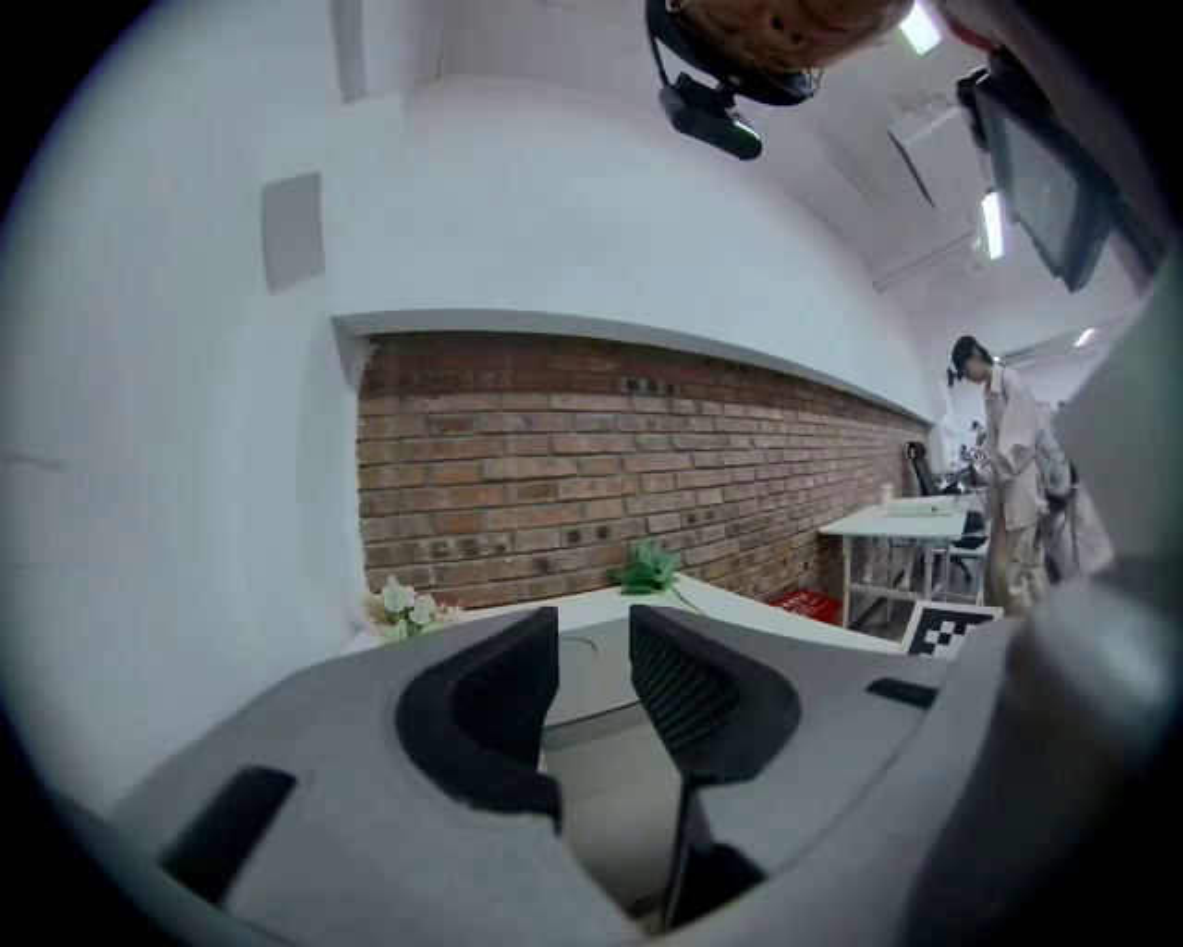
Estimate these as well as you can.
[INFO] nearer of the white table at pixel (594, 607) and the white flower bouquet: The white flower bouquet
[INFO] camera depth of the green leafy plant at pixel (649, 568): 637 mm
